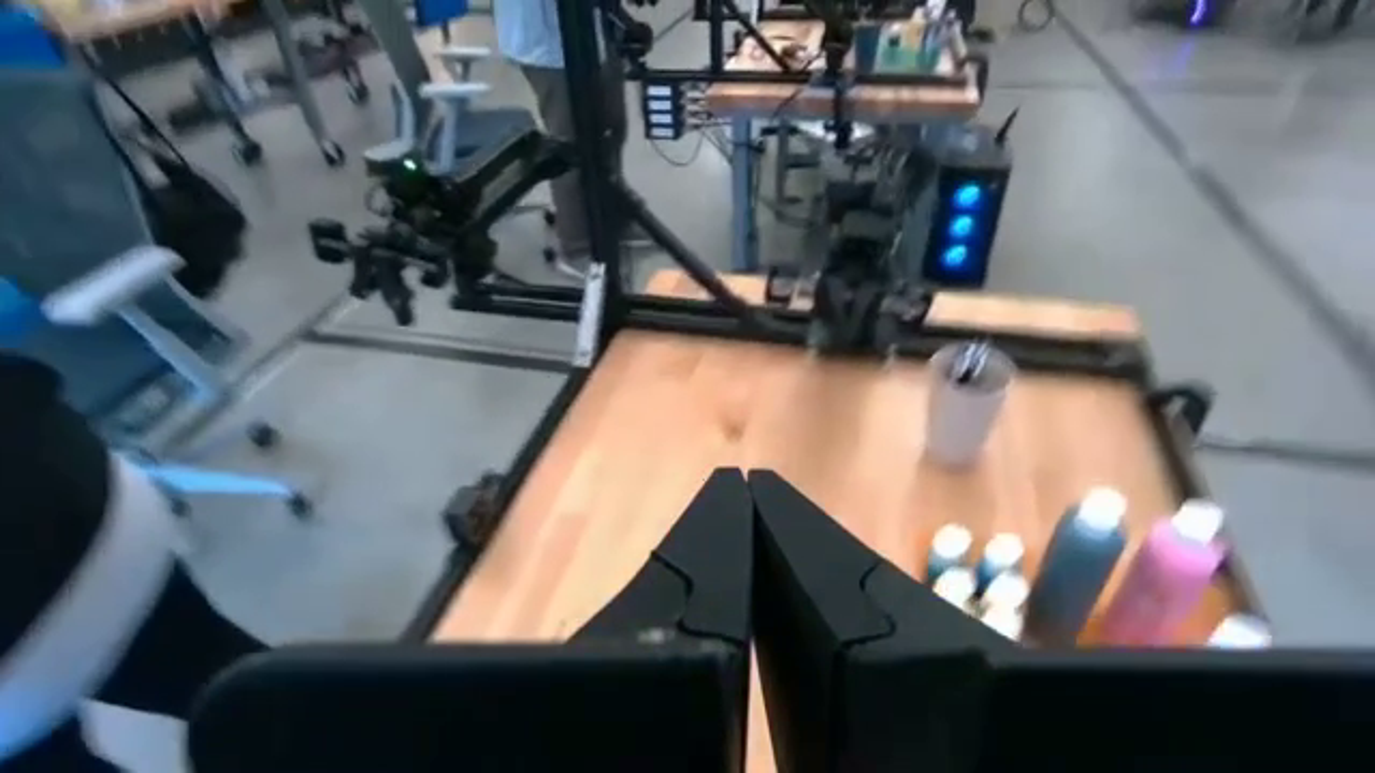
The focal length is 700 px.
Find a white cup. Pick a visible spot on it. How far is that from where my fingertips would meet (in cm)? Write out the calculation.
Where the fingertips would meet: at (751, 501), depth ≈ 10.9 cm
White cup: at (961, 406), depth ≈ 73.9 cm
Forward = object depth - fingertip depth = 73.9 - 10.9 = 63.0 cm
Right of the fingertips ≈ 28.4 cm
Down from the fingertips ≈ 0.7 cm
Straight-line distance = √(forward² + right² + down²) = √(63.0² + 28.4² + 0.7²) = 69.1 cm
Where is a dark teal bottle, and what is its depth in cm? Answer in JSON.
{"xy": [1086, 546], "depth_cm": 54.6}
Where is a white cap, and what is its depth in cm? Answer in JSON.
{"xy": [1195, 522], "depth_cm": 52.2}
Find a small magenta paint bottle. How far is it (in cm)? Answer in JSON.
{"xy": [1176, 561], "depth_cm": 53.0}
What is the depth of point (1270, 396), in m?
2.161
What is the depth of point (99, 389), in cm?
151.4
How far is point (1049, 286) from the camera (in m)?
2.731
